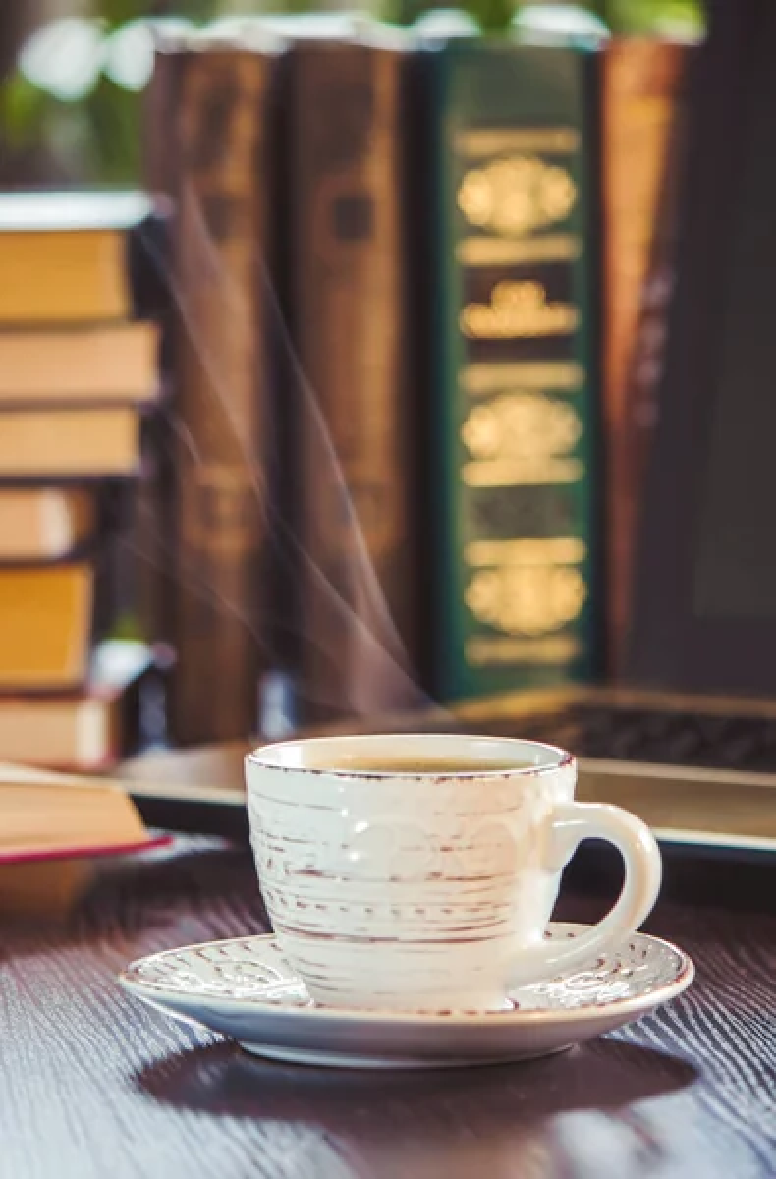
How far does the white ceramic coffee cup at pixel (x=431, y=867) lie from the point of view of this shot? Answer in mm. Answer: 683 millimeters
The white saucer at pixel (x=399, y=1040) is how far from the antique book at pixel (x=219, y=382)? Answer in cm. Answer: 52.4 centimeters
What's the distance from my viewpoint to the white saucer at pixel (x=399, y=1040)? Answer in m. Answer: 0.675 meters
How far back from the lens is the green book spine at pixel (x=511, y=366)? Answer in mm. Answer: 1143 millimeters
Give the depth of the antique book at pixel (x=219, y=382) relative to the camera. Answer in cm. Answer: 115.9 centimeters
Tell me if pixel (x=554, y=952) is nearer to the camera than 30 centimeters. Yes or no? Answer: No
